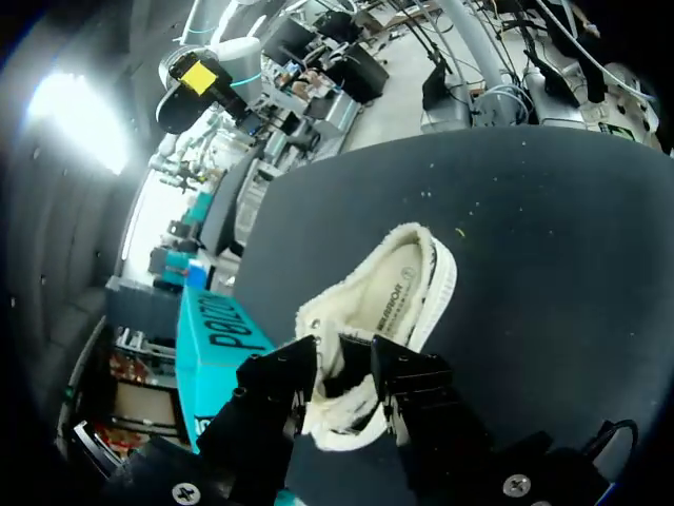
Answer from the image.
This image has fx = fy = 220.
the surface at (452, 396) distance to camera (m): 0.065
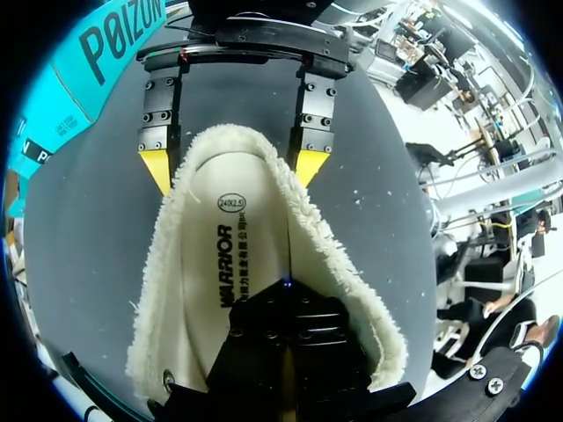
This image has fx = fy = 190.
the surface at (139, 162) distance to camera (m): 0.121
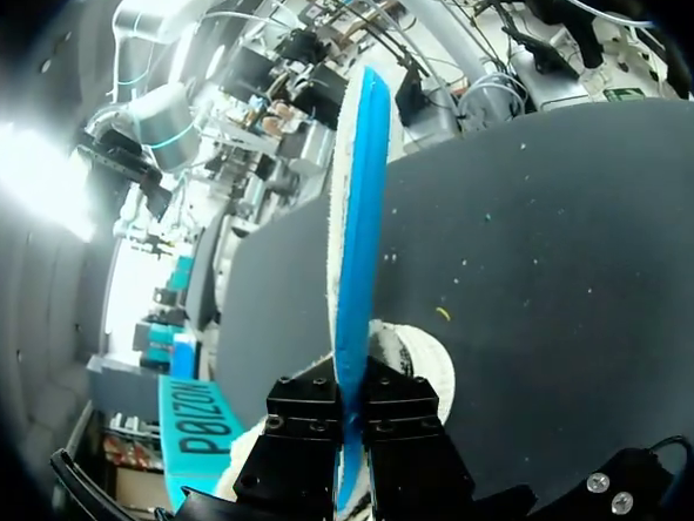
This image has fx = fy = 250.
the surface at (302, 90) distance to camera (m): 1.680
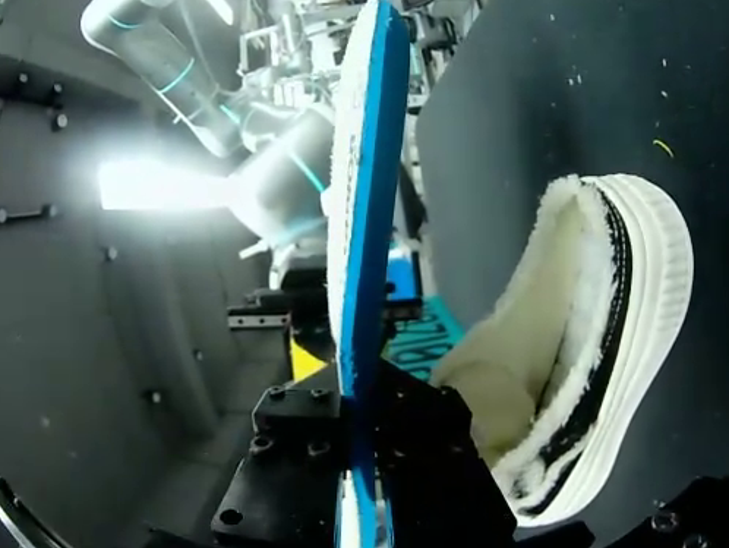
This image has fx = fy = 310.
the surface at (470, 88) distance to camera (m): 0.276
